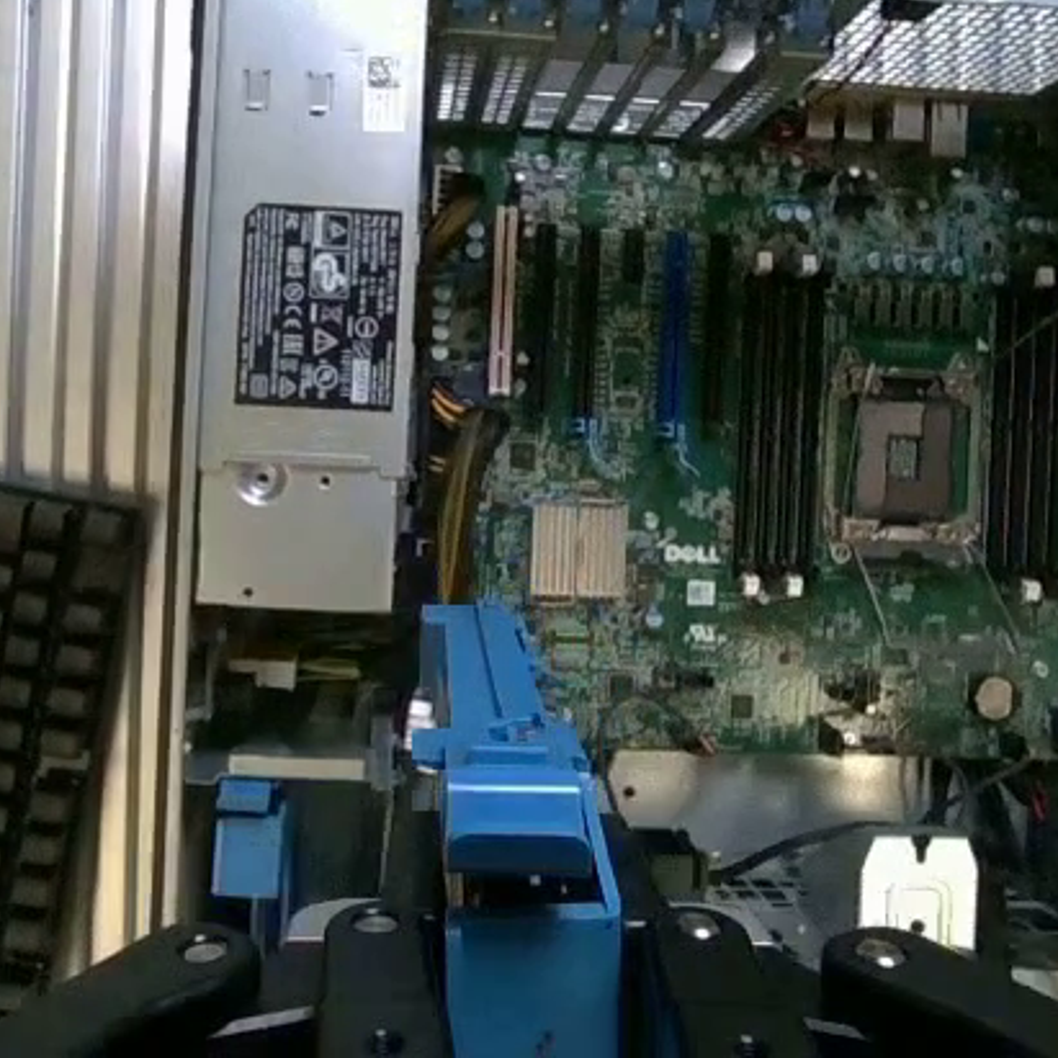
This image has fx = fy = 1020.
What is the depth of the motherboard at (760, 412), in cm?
48.7
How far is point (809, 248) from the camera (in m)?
0.482
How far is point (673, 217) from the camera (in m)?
0.479
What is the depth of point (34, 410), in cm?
48.5
